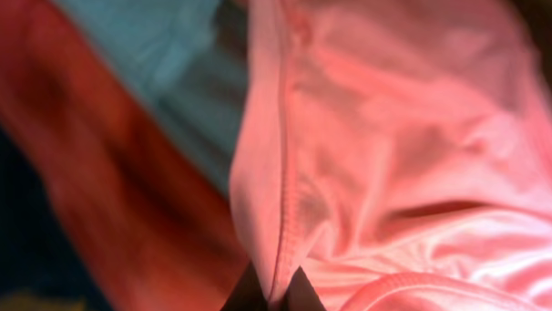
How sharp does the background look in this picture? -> Blurry and out of focus
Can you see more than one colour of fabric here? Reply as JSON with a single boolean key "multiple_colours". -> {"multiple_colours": true}
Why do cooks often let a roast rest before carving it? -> So the meat keeps more of its juices
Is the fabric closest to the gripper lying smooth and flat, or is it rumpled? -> It is rumpled, with loose folds and creases.
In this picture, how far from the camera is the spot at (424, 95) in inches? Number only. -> 7.5
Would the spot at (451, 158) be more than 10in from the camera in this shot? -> no
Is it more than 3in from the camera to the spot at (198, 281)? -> yes
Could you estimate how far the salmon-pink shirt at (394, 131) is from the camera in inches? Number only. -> 7.7
